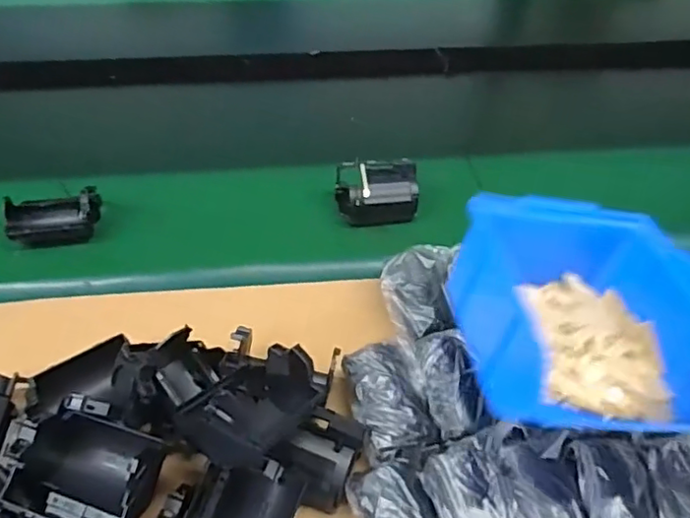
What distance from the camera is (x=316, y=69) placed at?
717mm

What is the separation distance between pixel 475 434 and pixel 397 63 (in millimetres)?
501

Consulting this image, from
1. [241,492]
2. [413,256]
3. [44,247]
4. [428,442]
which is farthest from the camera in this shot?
[44,247]

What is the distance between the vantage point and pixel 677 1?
1.313m

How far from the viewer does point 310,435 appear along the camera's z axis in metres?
0.353

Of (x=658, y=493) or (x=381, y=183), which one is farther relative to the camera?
(x=381, y=183)

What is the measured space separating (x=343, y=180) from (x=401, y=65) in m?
0.276

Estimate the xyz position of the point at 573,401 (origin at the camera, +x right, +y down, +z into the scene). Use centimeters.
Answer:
(12.1, 7.5, 33.0)

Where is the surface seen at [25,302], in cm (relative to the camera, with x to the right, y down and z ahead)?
(-24.8, 3.3, 45.4)

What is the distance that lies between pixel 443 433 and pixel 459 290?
3.50 inches

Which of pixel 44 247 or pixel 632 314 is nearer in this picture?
pixel 632 314

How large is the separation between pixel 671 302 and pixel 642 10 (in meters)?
1.267

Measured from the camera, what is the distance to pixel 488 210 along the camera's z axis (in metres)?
0.348

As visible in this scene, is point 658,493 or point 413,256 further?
point 413,256

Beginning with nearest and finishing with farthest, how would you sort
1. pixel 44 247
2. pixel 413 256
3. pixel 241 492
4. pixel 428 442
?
1. pixel 241 492
2. pixel 428 442
3. pixel 413 256
4. pixel 44 247

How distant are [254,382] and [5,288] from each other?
242mm

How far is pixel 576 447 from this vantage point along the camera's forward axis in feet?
1.209

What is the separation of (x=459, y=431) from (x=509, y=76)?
2.929 feet

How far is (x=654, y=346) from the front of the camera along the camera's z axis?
36.0cm

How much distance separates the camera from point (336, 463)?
35.2cm

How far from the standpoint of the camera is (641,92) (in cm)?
102.6

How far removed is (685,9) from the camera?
1.321 metres

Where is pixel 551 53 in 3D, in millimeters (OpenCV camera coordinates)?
(355, -356, 1011)
